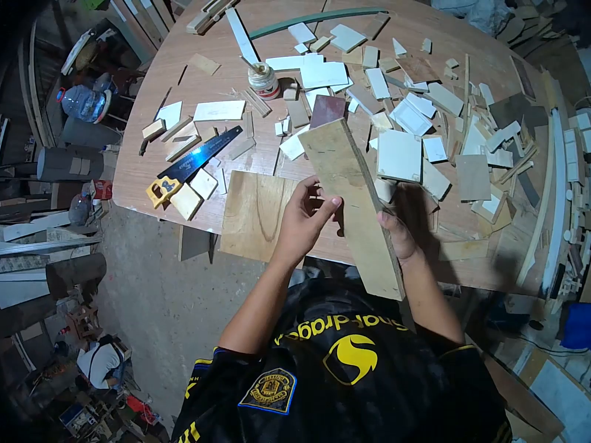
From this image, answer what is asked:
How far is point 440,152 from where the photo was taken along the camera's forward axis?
57.8 cm

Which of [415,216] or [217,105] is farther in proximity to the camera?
[217,105]

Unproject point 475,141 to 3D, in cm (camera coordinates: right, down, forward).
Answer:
(58.4, -27.2, 53.9)

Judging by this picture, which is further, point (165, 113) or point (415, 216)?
point (165, 113)

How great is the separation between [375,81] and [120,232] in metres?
2.315

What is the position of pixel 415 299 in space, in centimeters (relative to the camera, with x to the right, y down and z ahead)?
(21.7, 14.2, 35.5)

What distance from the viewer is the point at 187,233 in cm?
122.7

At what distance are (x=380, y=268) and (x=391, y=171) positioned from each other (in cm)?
32.7

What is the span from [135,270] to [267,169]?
1823 mm

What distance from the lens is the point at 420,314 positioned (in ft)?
1.136

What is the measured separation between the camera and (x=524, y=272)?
1.740 ft

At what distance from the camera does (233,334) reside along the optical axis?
35.1 centimetres

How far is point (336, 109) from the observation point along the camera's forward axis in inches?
24.48

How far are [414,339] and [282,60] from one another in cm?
85.3

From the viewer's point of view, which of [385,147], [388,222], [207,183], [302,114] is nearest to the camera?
[388,222]

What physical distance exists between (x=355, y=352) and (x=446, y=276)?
572 mm

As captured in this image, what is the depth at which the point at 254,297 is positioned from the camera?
0.351 meters

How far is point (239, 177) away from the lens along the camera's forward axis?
697mm

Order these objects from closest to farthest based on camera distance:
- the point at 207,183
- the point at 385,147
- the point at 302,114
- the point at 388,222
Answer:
the point at 388,222 → the point at 385,147 → the point at 302,114 → the point at 207,183

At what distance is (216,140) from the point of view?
0.703m

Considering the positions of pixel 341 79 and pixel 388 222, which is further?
pixel 341 79

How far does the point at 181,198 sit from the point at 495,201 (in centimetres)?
105.6

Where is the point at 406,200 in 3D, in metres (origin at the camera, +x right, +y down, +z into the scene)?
(0.331, -0.065, 0.620)
